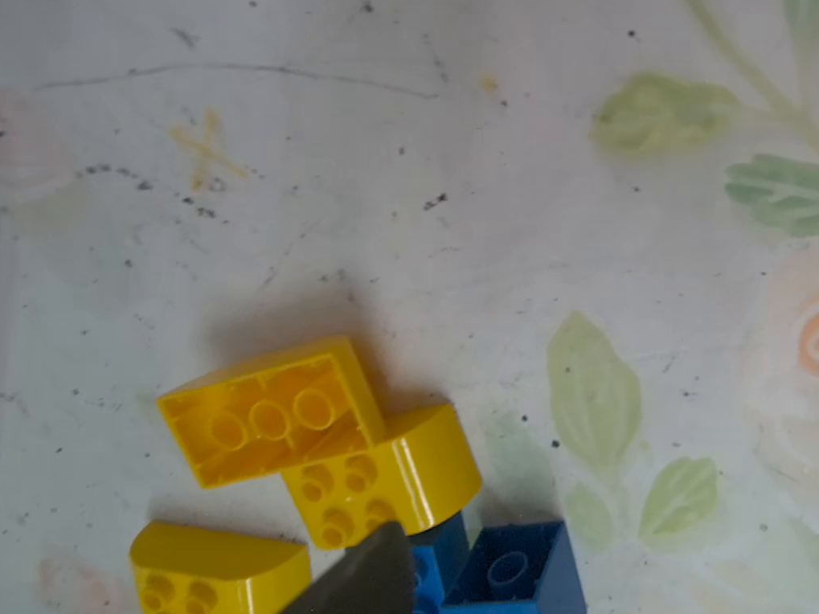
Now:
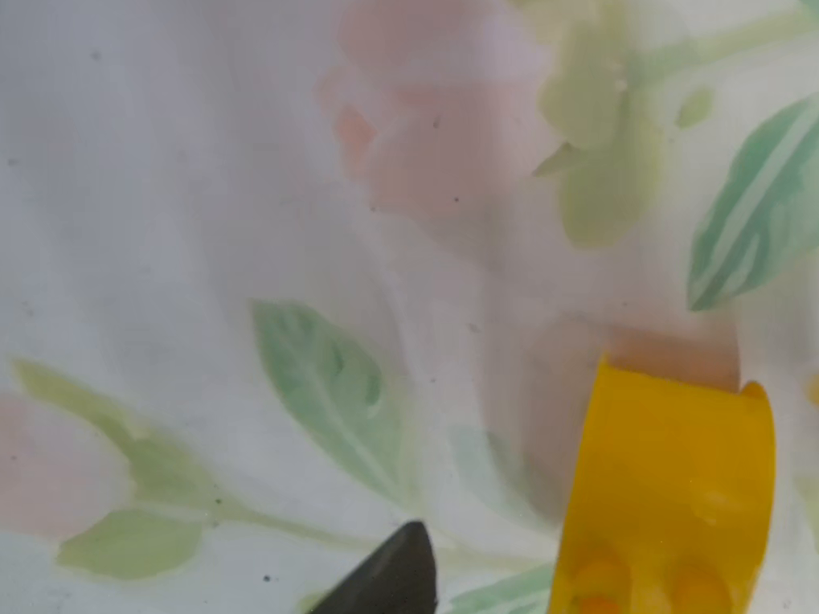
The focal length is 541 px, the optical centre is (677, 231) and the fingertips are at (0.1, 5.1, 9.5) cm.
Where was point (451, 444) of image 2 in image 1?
out of view
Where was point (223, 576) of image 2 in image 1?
[600, 5]
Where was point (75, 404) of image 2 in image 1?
out of view
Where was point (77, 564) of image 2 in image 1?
out of view
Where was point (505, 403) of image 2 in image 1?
out of view
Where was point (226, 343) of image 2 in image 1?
out of view
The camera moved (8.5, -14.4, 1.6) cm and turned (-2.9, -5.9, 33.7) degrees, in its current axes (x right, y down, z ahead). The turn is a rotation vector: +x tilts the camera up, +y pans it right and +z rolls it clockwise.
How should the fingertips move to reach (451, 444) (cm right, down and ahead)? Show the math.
In image 1: out of view, so can't triangulate
Depth ≈ 13.5 cm
Right of the camera ≈ -5.6 cm
Down from the camera ≈ 5.0 cm
From the fingertips = (right, down, depth) - fingertips = (-5.6, 5.0, 13.5) - (0.1, 5.1, 9.5) = (-5.7, -0.1, 4.0) cm
Is that point where the fingertips would close? no
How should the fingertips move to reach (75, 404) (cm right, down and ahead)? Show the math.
In image 1: out of view, so can't triangulate
Depth ≈ 13.3 cm
Right of the camera ≈ -14.9 cm
Down from the camera ≈ 4.0 cm
From the fingertips = (right, down, depth) - fingertips = (-14.9, 4.0, 13.3) - (0.1, 5.1, 9.5) = (-15.0, -1.1, 3.8) cm
Is that point where the fingertips would close? no
